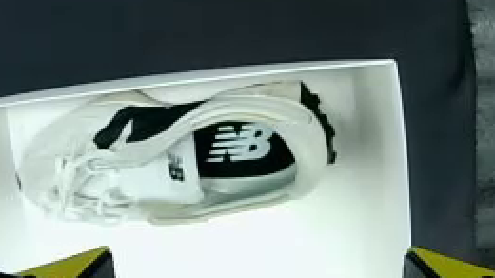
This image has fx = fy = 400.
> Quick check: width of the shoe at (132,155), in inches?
Approximately 3.5 inches.
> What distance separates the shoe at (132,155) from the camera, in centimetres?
Approximately 29.1 centimetres.
